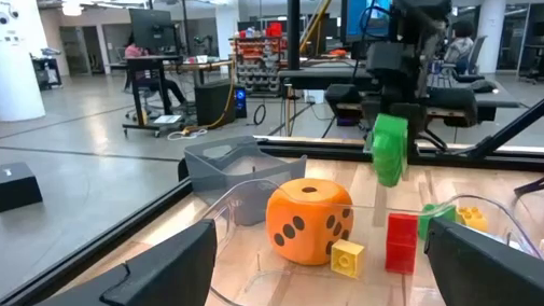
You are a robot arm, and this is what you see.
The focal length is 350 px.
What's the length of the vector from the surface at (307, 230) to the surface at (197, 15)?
529.5 centimetres

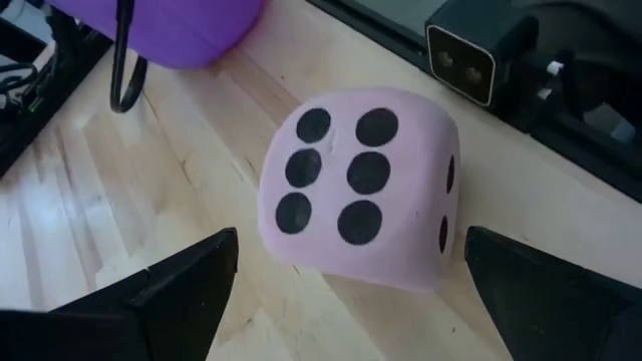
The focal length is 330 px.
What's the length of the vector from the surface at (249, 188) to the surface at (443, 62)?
15.2 centimetres

